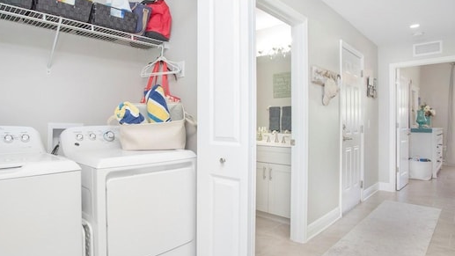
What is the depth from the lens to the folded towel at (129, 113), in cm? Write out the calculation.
Edge pixels: (114, 115), (143, 115)
Physical size across the view ≈ 17.3 cm
Size in the image = 143 − 114 = 29 px
Focal length ≈ 290 px
Distance from the camera = focal length × physical size / size in the image = 290 × 17.3 / 29 = 173.0 cm
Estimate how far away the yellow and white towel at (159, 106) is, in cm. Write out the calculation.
Edge pixels: (155, 84), (164, 122)
Physical size across the view ≈ 24.0 cm
Size in the image = √((164 − 155)² + (122 − 84)²) = 39 px
Distance from the camera = focal length × physical size / size in the image = 290 × 24.0 / 39 = 178.5 cm
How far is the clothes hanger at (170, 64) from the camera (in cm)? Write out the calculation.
Edge pixels: (140, 71), (184, 71)
Physical size across the view ≈ 32.4 cm
Size in the image = 184 − 140 = 44 px
Distance from the camera = focal length × physical size / size in the image = 290 × 32.4 / 44 = 213.5 cm
